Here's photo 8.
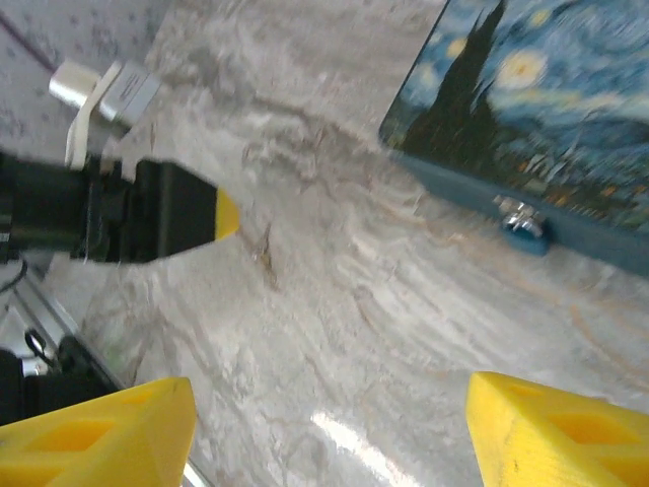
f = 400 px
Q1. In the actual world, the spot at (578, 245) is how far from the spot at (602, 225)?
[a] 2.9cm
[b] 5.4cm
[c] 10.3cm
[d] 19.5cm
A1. [b]

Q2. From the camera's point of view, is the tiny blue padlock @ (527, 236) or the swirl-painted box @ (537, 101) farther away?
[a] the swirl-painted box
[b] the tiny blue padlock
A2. [b]

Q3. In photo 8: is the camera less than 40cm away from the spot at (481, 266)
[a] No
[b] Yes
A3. [b]

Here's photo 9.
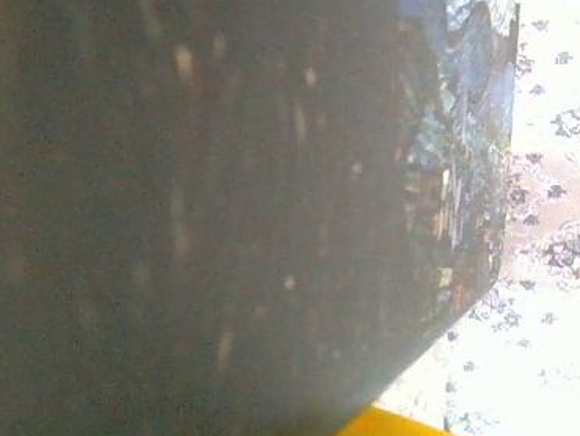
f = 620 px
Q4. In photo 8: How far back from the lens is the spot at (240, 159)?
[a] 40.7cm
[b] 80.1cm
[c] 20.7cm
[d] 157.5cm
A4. [a]

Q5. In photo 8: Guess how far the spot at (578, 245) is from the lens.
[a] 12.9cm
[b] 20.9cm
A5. [b]

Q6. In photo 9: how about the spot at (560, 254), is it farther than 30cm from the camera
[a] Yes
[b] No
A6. [a]

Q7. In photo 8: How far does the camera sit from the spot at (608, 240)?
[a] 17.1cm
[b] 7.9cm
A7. [a]

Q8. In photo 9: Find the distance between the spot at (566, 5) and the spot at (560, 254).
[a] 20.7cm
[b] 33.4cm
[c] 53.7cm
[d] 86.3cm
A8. [a]

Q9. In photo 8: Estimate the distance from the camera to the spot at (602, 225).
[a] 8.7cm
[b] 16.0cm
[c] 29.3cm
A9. [b]

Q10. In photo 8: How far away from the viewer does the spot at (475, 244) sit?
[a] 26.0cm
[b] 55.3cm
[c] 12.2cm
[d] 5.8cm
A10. [a]

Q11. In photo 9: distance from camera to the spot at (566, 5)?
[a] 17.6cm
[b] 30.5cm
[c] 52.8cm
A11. [c]

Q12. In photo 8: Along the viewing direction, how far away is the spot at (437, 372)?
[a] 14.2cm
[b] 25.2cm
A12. [b]

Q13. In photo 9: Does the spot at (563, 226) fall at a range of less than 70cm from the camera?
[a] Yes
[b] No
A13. [a]

